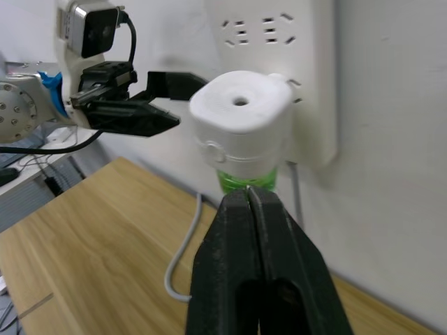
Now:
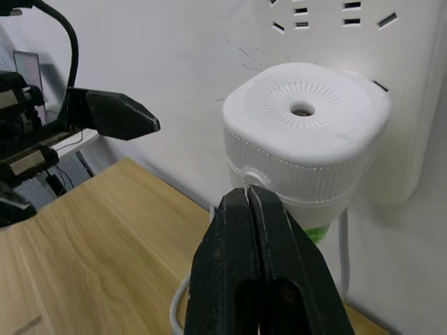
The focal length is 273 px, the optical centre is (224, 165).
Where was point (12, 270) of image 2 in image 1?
[23, 258]
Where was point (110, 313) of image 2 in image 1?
[113, 286]
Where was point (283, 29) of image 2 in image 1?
[233, 44]
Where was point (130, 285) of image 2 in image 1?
[129, 263]
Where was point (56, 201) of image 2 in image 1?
[57, 198]
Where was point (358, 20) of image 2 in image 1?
[275, 39]
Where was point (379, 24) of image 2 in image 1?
[286, 42]
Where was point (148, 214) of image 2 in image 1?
[142, 204]
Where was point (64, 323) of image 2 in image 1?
[74, 297]
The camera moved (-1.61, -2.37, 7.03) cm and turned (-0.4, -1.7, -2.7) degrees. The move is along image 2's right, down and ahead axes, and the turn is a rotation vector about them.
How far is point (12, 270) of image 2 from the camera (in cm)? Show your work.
Match in image 1: (23, 258)
Lens distortion: small
With the camera's turn undone = (23, 258) rotated by (0.4, 1.7, 2.7) degrees = (32, 245)
Disparity in y = 245 - 270 = -25 px
Pixels from centre = 245 - 165 = 80 px
Depth = (focal length * move down - pixels from centre * move ahead) / disparity = (273 * (-2.37) - 80 * 7.03) / (-25) = (-647.01 - 562.4) / (-25) = -1209.41 / (-25) = 48.4 cm
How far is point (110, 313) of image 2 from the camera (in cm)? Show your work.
Match in image 1: (113, 286)
Lens distortion: small
With the camera's turn undone = (113, 286) rotated by (0.4, 1.7, 2.7) degrees = (117, 277)
Disparity in y = 277 - 313 = -36 px
Pixels from centre = 277 - 165 = 112 px
Depth = (focal length * move down - pixels from centre * move ahead) / disparity = (273 * (-2.37) - 112 * 7.03) / (-36) = (-647.01 - 787.36) / (-36) = -1434.37 / (-36) = 39.8 cm
